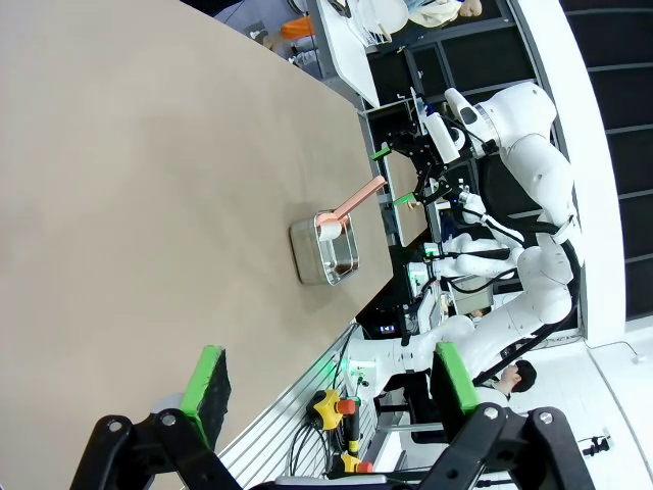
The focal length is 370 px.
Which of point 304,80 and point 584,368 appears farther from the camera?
point 584,368

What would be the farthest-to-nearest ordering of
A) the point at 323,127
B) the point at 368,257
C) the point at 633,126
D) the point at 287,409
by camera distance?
the point at 633,126
the point at 368,257
the point at 323,127
the point at 287,409

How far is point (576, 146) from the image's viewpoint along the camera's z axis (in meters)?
3.71

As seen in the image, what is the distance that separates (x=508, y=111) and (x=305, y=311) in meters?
0.49

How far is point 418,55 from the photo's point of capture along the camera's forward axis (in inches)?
166.19

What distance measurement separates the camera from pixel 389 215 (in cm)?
219.0

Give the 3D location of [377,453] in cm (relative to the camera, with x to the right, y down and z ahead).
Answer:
(17.3, 68.3, 111.3)

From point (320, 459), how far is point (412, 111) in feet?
13.60

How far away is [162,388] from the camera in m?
0.32

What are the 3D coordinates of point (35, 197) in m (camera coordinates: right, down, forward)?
(-0.234, -0.043, 0.231)

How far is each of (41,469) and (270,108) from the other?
631mm

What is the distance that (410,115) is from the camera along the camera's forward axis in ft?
13.69

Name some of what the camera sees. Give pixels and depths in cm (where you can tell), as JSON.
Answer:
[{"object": "table", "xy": [153, 204], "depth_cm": 35.7}, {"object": "pan", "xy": [324, 250]}]

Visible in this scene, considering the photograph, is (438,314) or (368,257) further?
(438,314)

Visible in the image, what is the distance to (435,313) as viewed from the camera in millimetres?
2517

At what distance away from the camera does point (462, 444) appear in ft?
0.28

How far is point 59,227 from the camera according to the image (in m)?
0.25

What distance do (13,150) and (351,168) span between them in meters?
0.87
